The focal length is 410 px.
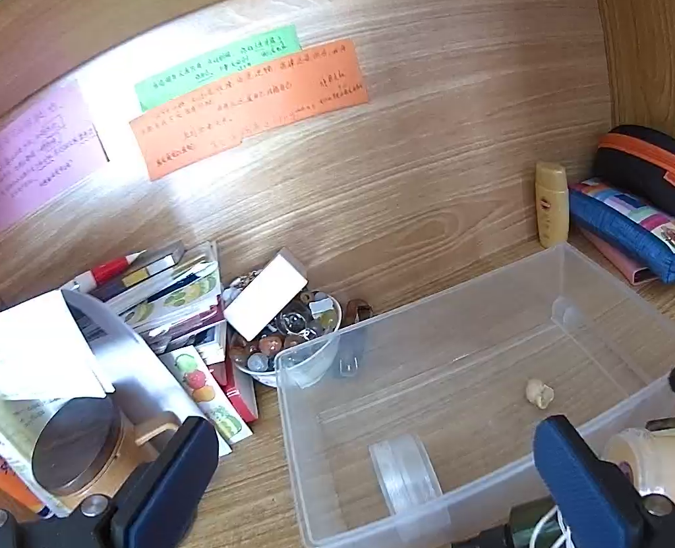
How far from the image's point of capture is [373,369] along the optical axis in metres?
0.330

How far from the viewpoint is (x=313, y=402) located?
0.333 metres

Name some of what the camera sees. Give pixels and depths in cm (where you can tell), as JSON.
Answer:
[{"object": "clear bin", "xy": [483, 383]}, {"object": "round translucent case", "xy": [407, 471], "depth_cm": 19.5}]

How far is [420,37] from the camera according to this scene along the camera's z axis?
331mm

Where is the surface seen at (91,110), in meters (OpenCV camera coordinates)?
(-0.217, -0.145, 0.286)

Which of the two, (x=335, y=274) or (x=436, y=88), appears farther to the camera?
(x=335, y=274)

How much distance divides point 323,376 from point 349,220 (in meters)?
0.156

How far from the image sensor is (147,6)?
238mm

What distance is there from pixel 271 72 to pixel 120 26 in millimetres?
139

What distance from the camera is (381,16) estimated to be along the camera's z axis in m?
0.315

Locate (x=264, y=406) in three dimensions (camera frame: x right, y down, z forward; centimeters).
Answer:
(-7.0, 12.3, 36.1)

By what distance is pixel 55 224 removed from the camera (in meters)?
0.316

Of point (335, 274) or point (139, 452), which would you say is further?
point (335, 274)

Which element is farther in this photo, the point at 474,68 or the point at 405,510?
the point at 474,68

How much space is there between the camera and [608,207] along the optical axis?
0.351 m

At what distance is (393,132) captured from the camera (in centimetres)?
37.0

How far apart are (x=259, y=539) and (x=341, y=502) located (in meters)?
0.068

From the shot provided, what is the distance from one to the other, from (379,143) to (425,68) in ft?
0.290
